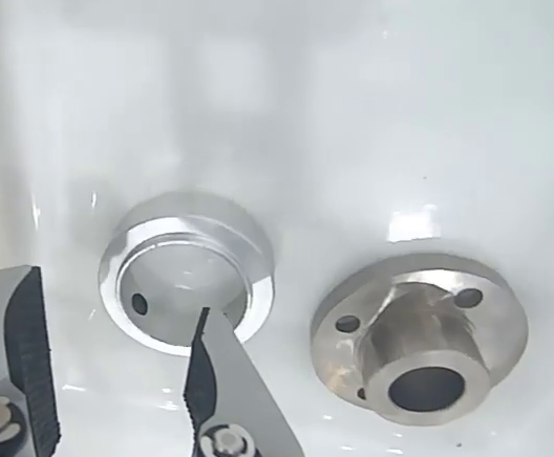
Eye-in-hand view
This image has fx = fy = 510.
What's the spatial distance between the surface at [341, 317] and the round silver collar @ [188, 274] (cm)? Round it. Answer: 5
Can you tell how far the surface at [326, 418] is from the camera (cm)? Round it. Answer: 19
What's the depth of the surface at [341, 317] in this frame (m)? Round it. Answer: 0.15
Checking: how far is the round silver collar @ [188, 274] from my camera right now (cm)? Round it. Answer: 15
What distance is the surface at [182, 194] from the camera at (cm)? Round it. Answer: 14
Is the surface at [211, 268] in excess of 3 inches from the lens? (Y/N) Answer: Y
